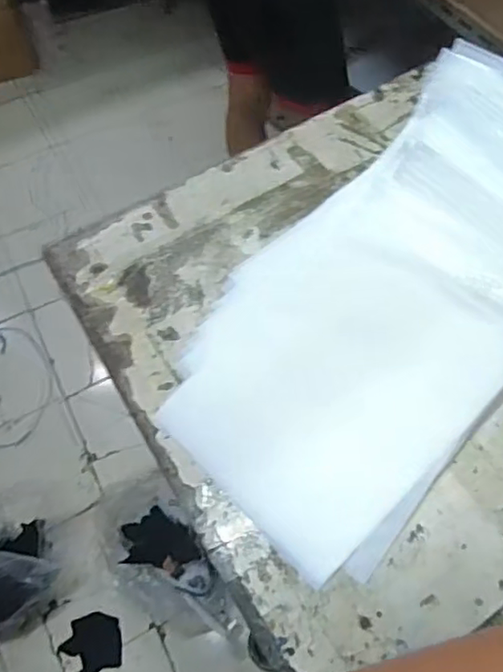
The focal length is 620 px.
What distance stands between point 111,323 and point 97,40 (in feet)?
5.42

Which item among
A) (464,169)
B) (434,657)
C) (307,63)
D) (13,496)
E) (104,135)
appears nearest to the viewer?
(434,657)

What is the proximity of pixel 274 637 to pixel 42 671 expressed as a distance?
2.987 ft

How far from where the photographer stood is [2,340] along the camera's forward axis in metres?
1.66

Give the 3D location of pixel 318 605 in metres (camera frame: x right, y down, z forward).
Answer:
(0.062, 0.247, 0.569)

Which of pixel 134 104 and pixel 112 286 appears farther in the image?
pixel 134 104

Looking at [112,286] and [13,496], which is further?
[13,496]

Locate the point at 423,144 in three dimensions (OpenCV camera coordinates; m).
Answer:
(0.202, -0.224, 0.703)

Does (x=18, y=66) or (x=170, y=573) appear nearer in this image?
(x=170, y=573)

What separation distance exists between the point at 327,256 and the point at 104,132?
154.7cm

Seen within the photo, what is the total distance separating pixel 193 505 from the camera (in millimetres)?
632

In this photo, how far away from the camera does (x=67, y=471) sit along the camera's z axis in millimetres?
1490

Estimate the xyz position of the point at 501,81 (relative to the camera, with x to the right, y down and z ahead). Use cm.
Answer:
(31.1, -31.7, 73.7)

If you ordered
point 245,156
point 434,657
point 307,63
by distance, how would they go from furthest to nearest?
point 307,63, point 245,156, point 434,657

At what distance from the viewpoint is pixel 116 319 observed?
75.2 cm

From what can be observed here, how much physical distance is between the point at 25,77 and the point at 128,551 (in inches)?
66.92

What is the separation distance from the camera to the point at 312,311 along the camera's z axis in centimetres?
72.6

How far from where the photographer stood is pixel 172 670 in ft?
4.09

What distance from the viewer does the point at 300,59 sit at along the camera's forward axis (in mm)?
1243

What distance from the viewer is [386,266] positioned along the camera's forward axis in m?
0.72

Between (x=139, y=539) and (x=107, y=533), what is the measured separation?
0.245ft

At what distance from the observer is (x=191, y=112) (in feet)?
7.05

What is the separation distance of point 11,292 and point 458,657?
1.63m
